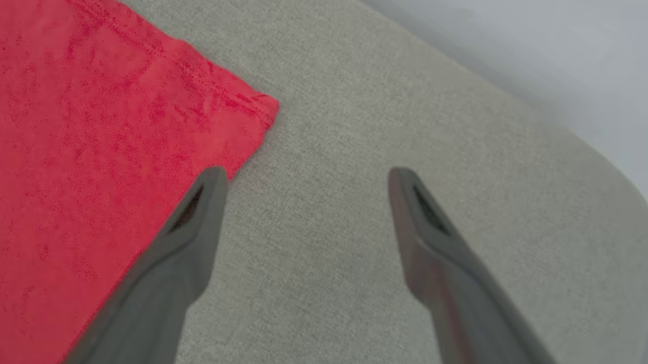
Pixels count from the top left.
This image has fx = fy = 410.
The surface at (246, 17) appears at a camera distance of 0.295 metres.
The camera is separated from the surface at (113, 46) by 0.261 metres.
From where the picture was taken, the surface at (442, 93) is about 0.336 metres away.
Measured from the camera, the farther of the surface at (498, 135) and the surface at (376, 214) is the surface at (498, 135).
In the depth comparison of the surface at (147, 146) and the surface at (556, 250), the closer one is the surface at (147, 146).
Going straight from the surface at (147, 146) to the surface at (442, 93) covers 0.232 metres.
